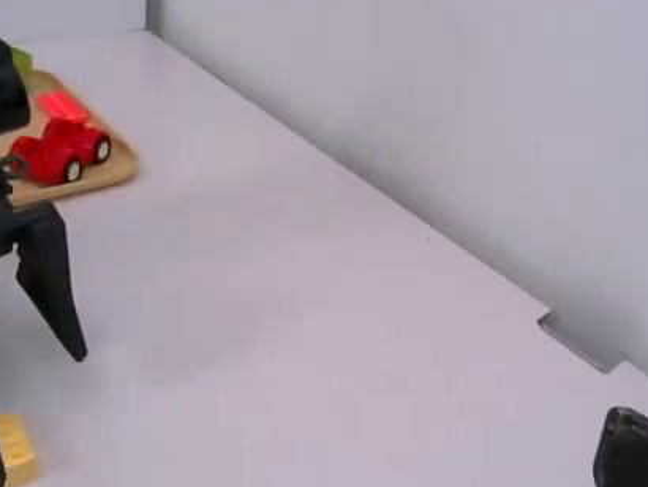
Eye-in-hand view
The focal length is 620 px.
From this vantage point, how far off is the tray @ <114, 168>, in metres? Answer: ~0.588 m
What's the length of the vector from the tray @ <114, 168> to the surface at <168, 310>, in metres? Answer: ~0.202 m
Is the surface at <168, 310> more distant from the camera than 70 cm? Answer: no
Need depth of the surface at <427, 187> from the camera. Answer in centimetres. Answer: ~63.3 cm
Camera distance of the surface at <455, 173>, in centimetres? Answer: ~60.1 cm
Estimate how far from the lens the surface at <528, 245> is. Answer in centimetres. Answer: ~56.4 cm
